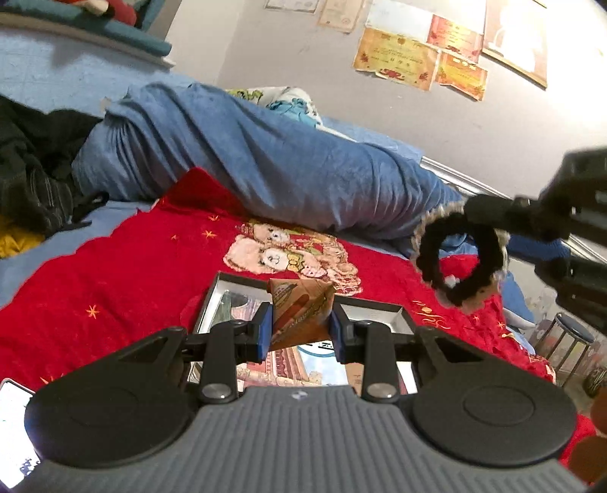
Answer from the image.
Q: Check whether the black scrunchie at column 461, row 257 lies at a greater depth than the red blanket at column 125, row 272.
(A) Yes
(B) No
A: A
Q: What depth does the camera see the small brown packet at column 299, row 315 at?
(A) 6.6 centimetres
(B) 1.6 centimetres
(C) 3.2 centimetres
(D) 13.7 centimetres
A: D
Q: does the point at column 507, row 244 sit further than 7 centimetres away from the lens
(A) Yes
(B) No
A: A
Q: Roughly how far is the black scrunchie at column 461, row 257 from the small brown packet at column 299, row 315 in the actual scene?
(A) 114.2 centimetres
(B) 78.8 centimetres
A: B
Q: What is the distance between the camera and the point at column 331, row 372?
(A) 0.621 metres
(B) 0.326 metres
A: B
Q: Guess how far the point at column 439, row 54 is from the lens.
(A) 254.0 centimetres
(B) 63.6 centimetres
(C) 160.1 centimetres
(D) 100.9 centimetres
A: D
